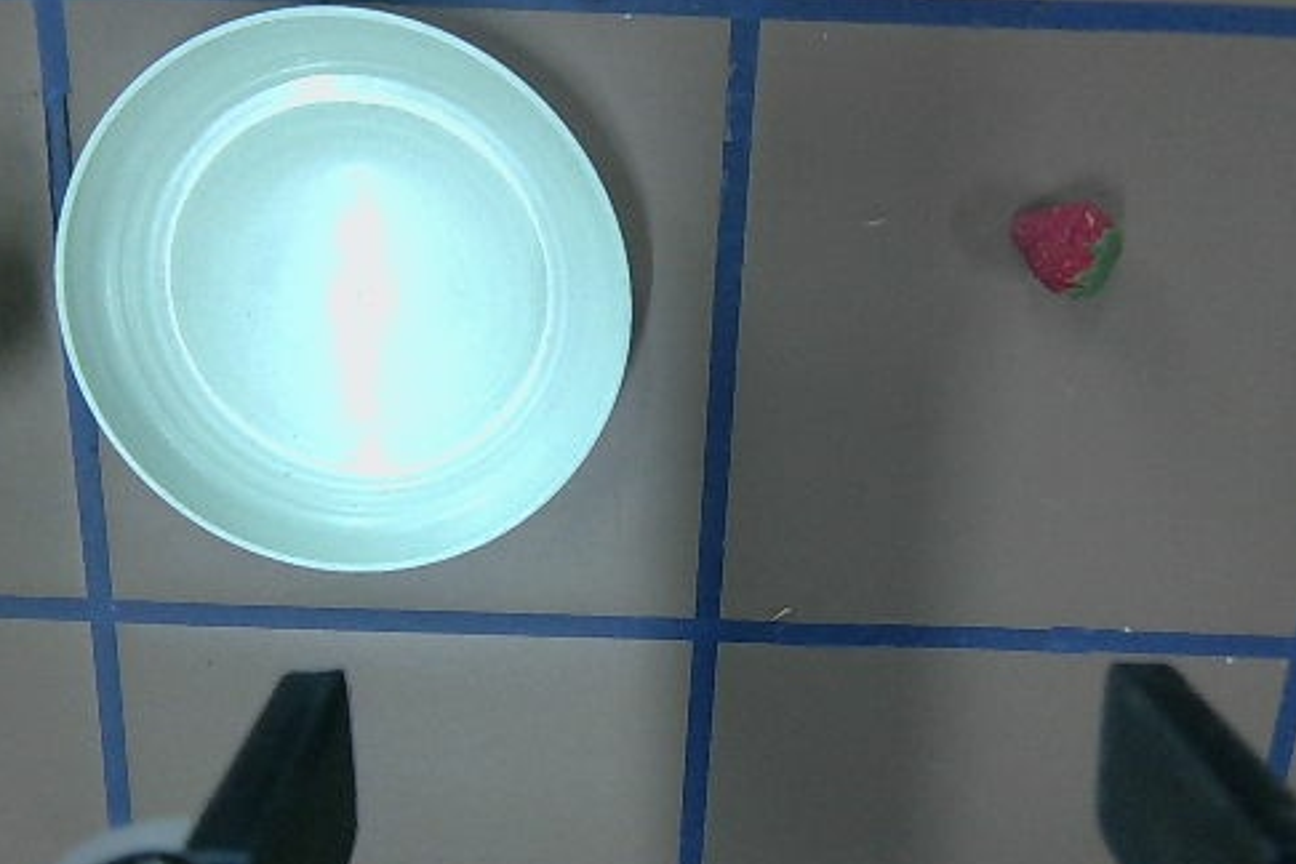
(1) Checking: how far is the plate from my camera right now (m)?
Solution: 0.445
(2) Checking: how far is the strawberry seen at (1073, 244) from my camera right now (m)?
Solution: 0.422
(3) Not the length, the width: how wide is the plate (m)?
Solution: 0.196
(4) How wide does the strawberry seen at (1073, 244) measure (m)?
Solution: 0.032
